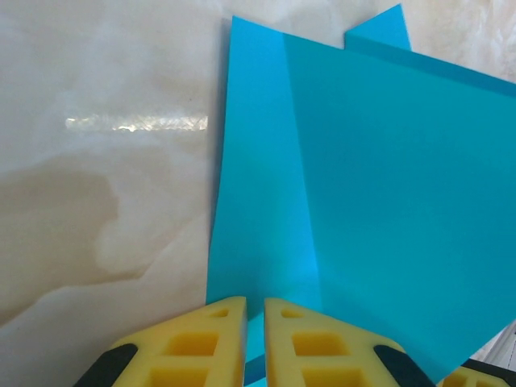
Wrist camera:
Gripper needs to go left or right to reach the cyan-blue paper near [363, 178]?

right

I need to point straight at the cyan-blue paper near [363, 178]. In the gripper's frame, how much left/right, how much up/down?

28 millimeters right; 40 millimeters up

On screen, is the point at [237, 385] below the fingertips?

yes

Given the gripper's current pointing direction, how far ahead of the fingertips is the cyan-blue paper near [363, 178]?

6 millimeters

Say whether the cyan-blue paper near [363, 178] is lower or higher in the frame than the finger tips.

higher

